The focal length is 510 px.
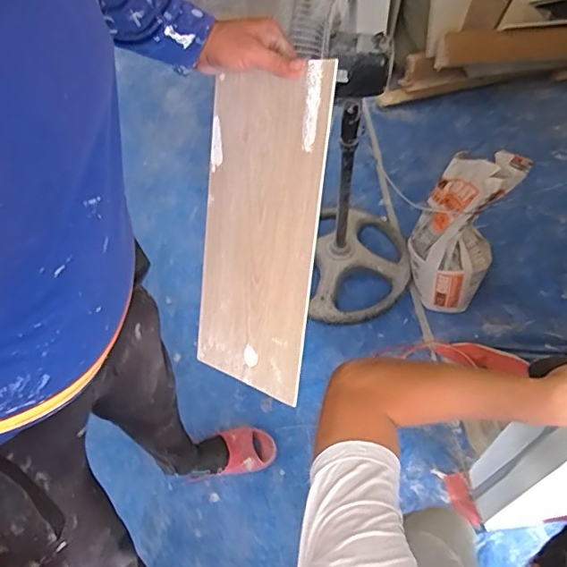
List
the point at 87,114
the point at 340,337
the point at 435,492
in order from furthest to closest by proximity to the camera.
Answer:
the point at 340,337
the point at 435,492
the point at 87,114

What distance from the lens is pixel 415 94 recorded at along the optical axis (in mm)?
2234

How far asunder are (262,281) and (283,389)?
137mm

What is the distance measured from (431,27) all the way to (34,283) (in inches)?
85.80

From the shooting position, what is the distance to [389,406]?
1.991 feet

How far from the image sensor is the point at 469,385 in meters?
0.61

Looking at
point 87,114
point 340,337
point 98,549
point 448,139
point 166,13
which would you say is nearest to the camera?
point 87,114

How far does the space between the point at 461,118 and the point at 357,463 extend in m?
2.03

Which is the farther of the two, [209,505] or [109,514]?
[209,505]

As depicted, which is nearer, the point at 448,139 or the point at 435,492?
the point at 435,492

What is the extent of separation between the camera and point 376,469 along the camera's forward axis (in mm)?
562

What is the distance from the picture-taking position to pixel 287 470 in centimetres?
134.0

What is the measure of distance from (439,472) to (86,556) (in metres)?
0.91

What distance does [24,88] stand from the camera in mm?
254

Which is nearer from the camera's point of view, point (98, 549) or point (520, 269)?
point (98, 549)

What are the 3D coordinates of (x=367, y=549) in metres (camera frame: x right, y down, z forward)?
(0.081, 0.258, 0.493)

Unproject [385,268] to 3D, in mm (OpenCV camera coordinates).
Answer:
(335, -49, 1676)

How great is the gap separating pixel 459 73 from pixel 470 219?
1.16 meters

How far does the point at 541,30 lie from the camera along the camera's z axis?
216.8 centimetres

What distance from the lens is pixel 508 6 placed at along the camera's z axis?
2.16m

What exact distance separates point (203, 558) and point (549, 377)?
3.109 feet

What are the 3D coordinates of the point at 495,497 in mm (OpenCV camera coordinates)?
(498, 504, 1195)

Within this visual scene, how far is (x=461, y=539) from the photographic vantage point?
0.95 metres
